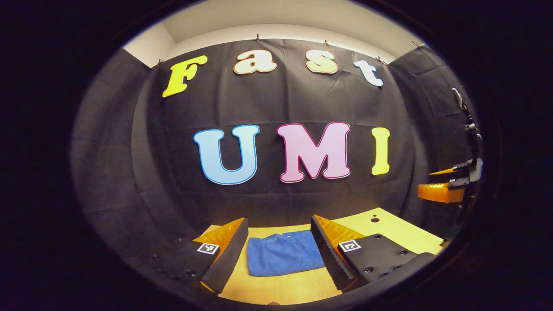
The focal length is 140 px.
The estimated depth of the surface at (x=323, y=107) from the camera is 55.3 centimetres.
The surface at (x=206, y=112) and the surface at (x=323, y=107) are 54.3 centimetres apart.
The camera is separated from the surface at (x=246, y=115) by 56.5 centimetres.
